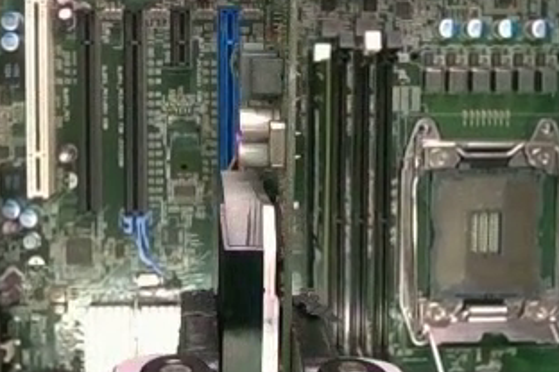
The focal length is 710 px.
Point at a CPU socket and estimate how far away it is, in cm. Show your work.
Location: (482, 231)
Opposite edges: (486, 142), (486, 335)
Apparent size = 335 - 142 = 193 px
Real size ≈ 8.6 cm
Distance = focal length · real size / apparent size = 710 · 8.6 / 193 = 31.6 cm
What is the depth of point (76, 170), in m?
0.312
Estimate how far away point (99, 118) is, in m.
0.311
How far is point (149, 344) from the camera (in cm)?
31.4
